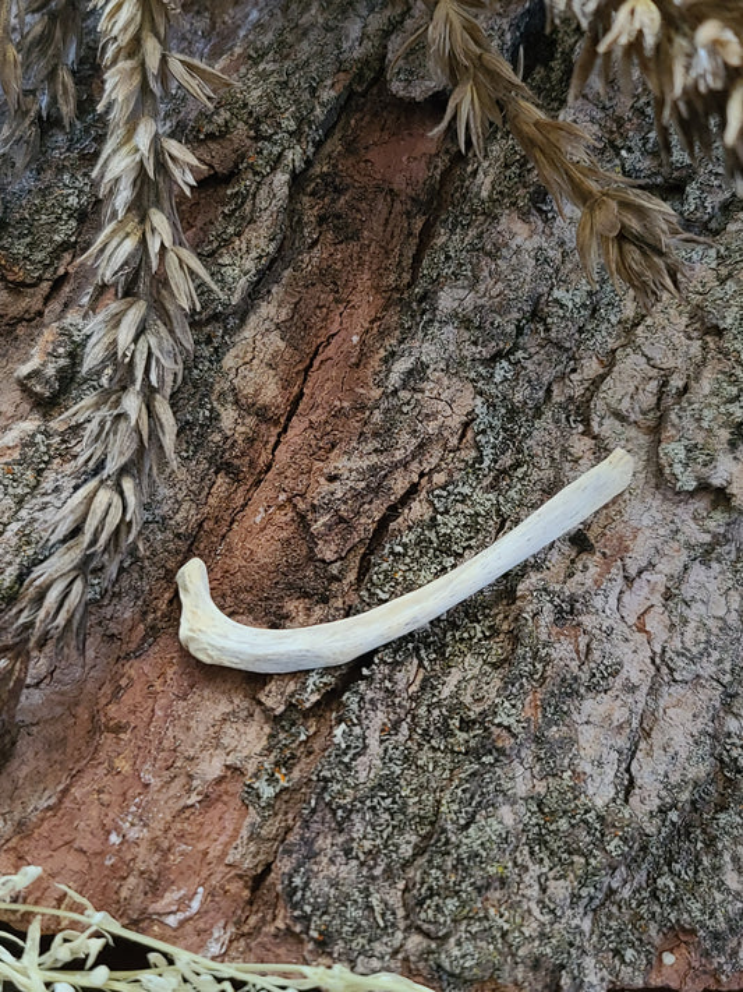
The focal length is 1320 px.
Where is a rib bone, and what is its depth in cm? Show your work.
Position in the image: (399, 611)
Endpoints: (198, 657), (629, 477)
Size in pixels = √((629 - 198)² + (657 - 477)²) = 467 px
True size ≈ 10.3 cm
Depth = focal length · true size / size in pixels = 1320 · 10.3 / 467 = 29.1 cm
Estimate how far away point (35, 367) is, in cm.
31.0
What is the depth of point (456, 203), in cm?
32.4
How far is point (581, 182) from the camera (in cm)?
28.8
